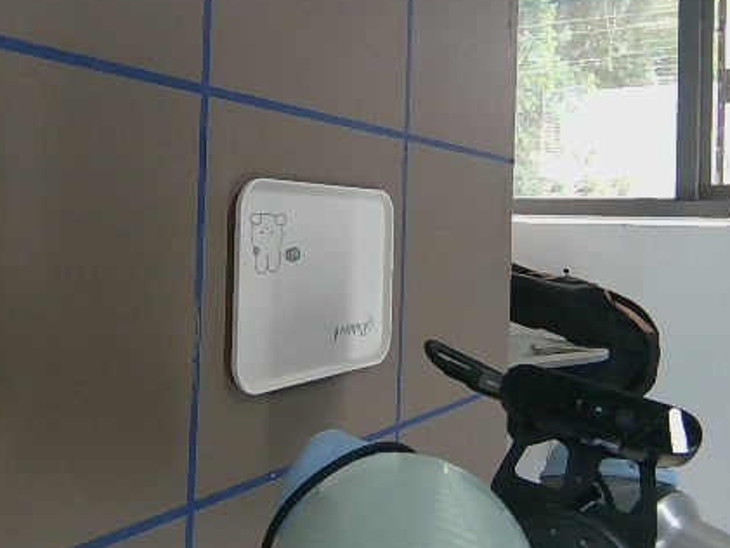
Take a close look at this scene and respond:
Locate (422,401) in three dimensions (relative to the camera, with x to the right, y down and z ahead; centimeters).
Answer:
(8.2, 18.3, 117.7)

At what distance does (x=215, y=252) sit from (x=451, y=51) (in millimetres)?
586

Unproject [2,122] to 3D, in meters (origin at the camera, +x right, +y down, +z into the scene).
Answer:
(-0.266, -0.111, 0.577)

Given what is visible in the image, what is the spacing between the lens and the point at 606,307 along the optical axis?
1970 millimetres

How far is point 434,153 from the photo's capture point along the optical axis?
45.86 inches

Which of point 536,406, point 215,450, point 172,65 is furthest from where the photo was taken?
point 215,450

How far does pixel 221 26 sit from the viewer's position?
0.768m

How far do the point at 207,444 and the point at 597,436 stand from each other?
48.6 cm

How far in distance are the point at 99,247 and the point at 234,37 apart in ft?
0.864

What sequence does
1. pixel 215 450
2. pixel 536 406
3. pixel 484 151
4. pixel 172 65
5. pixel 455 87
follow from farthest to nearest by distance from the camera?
pixel 484 151 > pixel 455 87 > pixel 215 450 > pixel 172 65 > pixel 536 406

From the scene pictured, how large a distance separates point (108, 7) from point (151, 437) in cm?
37.7

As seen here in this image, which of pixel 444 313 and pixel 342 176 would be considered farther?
pixel 444 313

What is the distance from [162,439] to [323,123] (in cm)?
39.8

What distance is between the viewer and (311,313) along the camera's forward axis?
0.924 meters

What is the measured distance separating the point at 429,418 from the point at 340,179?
0.418 metres

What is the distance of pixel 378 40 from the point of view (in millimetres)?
1016

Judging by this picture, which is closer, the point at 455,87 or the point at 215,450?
the point at 215,450

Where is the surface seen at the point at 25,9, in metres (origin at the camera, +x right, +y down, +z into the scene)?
(-0.255, -0.198, 0.585)

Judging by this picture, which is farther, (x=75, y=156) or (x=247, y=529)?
(x=247, y=529)

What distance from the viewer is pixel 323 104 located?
921 mm

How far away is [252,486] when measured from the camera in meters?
0.854

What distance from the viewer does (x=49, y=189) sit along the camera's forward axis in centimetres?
61.6

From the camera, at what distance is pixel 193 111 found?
0.744 m
